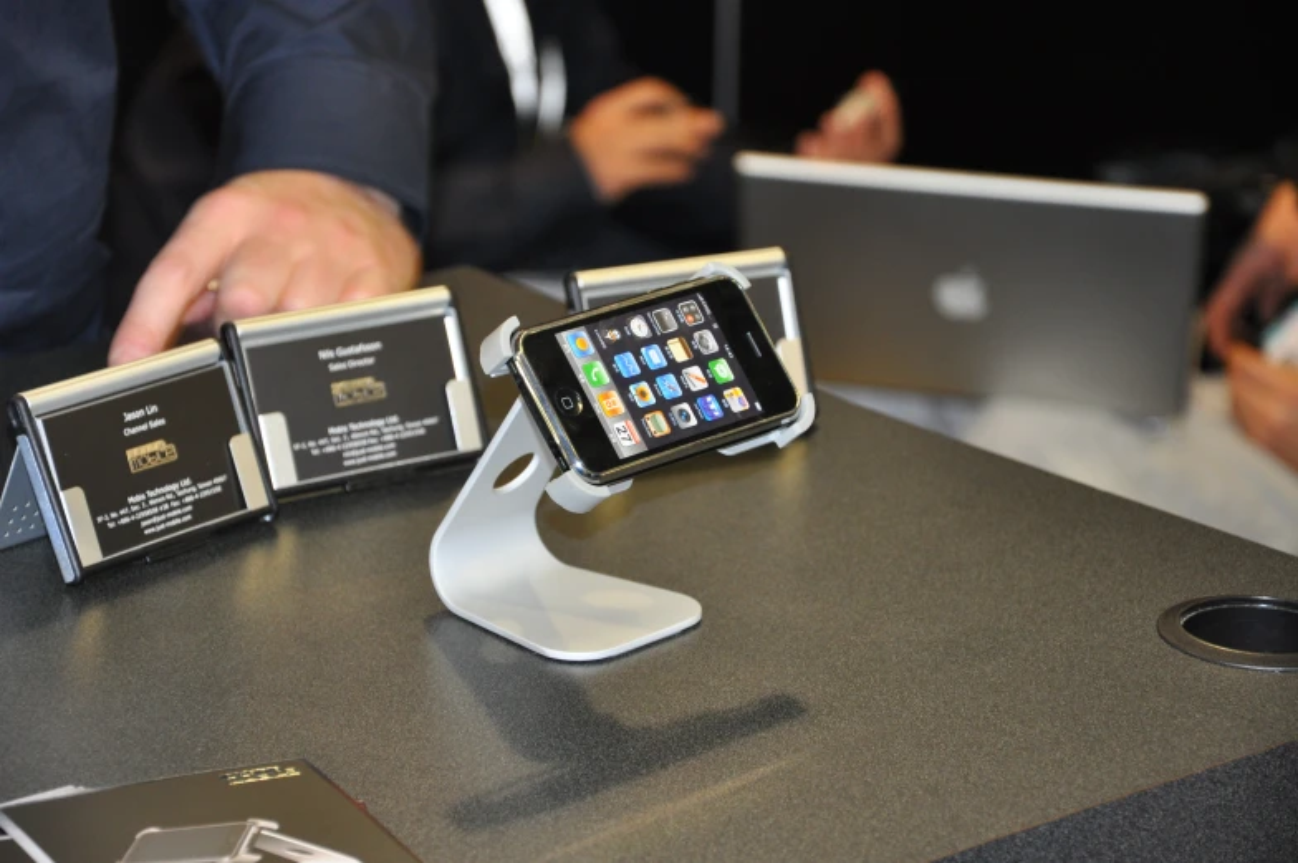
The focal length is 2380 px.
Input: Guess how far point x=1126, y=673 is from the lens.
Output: ~929 mm
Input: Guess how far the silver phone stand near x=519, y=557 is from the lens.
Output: ~999 mm
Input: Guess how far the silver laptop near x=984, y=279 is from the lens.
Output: ~1589 mm
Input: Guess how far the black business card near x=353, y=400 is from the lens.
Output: ~1072 mm
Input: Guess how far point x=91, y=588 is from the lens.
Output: ~999 mm
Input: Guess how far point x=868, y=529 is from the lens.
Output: ~1038 mm
